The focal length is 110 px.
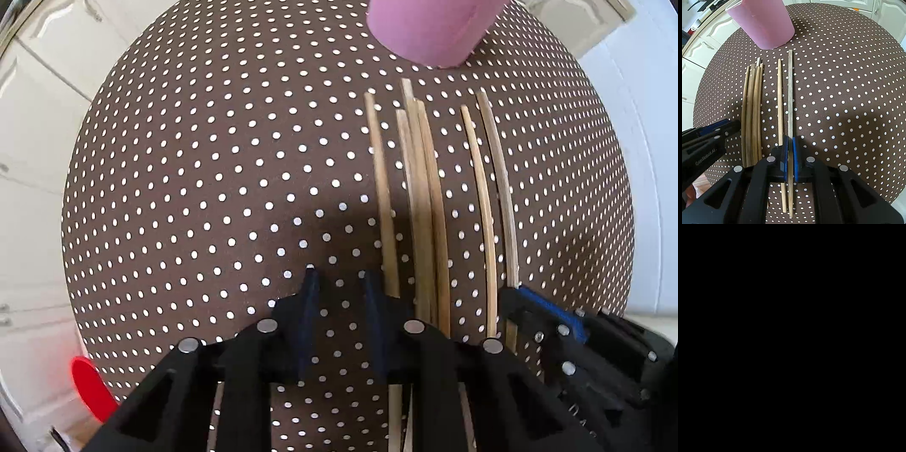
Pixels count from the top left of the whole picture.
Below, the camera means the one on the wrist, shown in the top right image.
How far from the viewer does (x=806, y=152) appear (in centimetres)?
8.8

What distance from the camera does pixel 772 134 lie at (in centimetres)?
13.2

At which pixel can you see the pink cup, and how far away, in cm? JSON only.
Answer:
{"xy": [764, 22], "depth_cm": 10.3}

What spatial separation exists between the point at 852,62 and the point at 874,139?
105 millimetres

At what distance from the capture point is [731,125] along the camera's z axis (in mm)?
128

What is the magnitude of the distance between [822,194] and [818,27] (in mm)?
221

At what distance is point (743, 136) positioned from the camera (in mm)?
139

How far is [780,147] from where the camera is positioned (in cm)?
9.5

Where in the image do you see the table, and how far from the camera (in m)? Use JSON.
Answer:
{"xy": [858, 86], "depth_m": 0.112}

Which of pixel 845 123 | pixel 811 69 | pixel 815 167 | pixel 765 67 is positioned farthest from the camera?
pixel 765 67

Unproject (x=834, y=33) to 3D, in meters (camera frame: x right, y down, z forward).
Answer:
(0.068, -0.130, 0.132)

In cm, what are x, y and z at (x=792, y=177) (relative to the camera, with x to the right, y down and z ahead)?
(-0.1, 8.0, 11.2)

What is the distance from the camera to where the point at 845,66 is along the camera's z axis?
0.394 ft

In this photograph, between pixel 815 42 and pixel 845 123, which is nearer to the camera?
pixel 845 123

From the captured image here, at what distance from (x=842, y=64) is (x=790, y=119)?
101 millimetres

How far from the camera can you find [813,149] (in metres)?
0.116

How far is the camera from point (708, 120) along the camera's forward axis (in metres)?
0.178

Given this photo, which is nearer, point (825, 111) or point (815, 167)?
point (815, 167)
